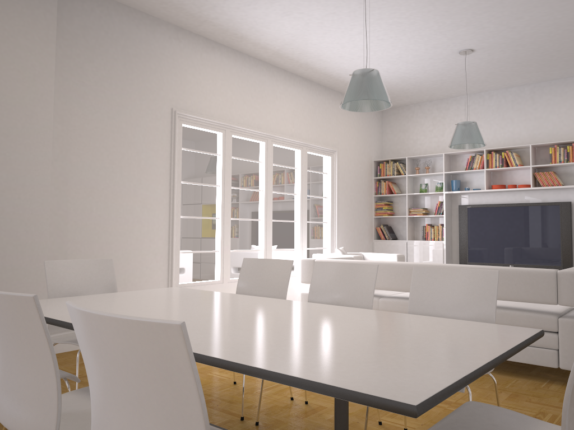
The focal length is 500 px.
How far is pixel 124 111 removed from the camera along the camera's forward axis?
516 cm

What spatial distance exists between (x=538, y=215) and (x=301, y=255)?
143 inches

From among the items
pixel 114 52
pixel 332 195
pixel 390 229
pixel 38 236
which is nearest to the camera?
pixel 38 236

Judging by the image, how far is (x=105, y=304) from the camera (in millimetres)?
2648

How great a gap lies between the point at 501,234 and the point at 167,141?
5.37 meters

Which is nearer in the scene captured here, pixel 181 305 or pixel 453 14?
pixel 181 305

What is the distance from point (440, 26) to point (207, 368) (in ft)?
14.6

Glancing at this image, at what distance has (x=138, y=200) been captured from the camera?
5257mm

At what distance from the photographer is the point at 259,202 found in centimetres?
679

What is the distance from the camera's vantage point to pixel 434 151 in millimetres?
8793

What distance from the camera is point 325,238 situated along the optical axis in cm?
799

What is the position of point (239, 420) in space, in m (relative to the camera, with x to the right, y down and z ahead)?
(-0.28, 1.28, 2.95)

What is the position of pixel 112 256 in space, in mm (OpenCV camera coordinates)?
(-1754, 526, 5008)

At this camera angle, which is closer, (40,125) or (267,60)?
(40,125)

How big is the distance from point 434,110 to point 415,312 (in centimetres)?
674

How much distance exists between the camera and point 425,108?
8936mm

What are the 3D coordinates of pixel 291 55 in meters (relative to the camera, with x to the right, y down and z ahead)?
(0.06, -2.00, 6.64)

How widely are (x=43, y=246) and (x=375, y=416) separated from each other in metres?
3.08

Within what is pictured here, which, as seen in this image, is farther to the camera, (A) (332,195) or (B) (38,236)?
(A) (332,195)

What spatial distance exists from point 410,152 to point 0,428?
7694mm

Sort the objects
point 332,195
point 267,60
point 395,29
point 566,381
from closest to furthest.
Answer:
point 566,381, point 395,29, point 267,60, point 332,195

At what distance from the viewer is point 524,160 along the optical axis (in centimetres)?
775

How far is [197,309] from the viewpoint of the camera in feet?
8.19
